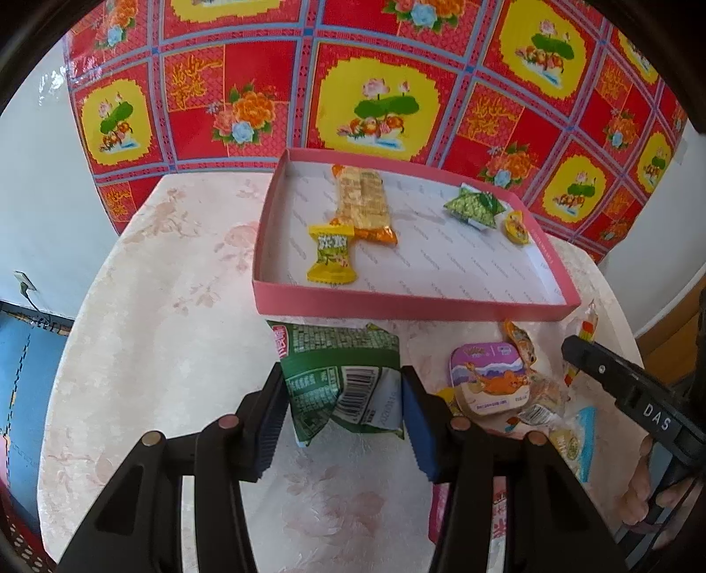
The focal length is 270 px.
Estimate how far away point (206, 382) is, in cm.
13.4
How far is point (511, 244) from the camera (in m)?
0.259
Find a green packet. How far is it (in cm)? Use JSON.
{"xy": [342, 374], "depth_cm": 9.7}
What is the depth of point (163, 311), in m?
0.151
